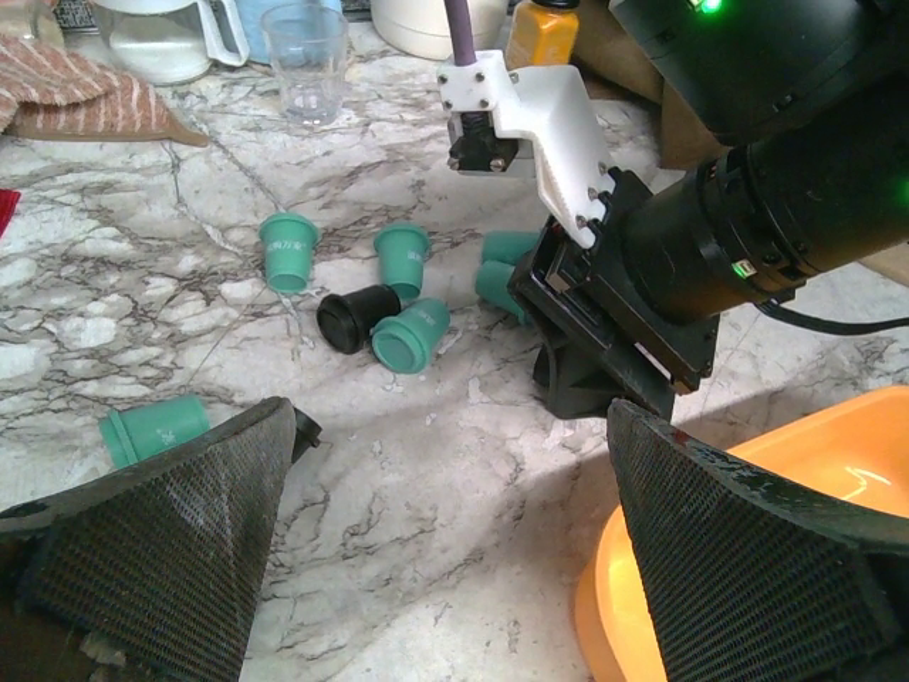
**On which side of the small orange-yellow bottle does the gripper appear in the picture, right or left?**
left

**Should the gripper move to the right or to the left in order to pull away from the brown cloth near <58, 95>?**
right

**From the camera's viewpoint, is the gripper to the left of the black cap near <345, 318>? True or false?**
false

